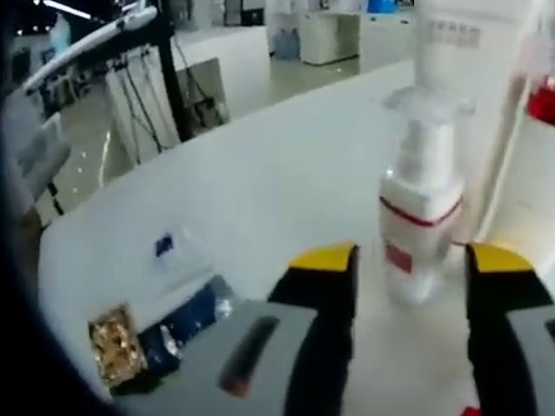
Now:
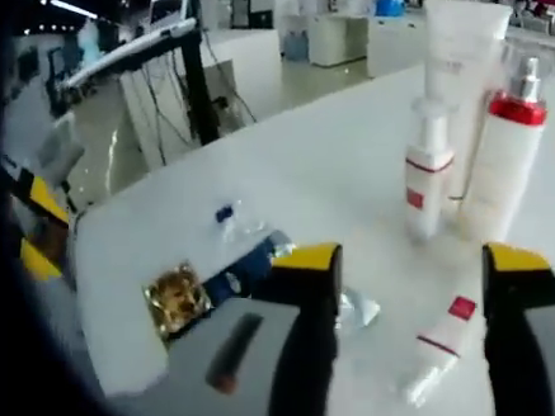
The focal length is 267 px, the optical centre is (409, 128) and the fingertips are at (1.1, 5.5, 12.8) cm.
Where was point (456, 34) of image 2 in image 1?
out of view
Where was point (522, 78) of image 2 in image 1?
out of view
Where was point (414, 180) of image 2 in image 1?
[395, 232]
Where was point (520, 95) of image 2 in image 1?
out of view
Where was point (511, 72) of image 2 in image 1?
out of view
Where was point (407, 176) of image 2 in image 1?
[382, 225]
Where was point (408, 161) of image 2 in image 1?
[384, 203]
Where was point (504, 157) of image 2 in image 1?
out of view
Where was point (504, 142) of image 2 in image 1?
out of view
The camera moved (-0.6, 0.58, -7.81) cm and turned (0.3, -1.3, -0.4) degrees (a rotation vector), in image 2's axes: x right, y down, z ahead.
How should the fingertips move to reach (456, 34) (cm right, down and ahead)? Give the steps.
In image 1: out of view, so can't triangulate
Depth ≈ 16.6 cm
Right of the camera ≈ 3.1 cm
Down from the camera ≈ -6.2 cm
Offset = (right, down, depth) - fingertips = (3.1, -6.2, 16.6) - (1.1, 5.5, 12.8) = (2.0, -11.7, 3.8) cm
Between the fingers? no
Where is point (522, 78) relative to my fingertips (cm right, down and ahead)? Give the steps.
In image 1: out of view, so can't triangulate
Depth ≈ 15.0 cm
Right of the camera ≈ 6.9 cm
Down from the camera ≈ -3.1 cm
Offset = (right, down, depth) - fingertips = (6.9, -3.1, 15.0) - (1.1, 5.5, 12.8) = (5.8, -8.6, 2.2) cm
Between the fingers? no
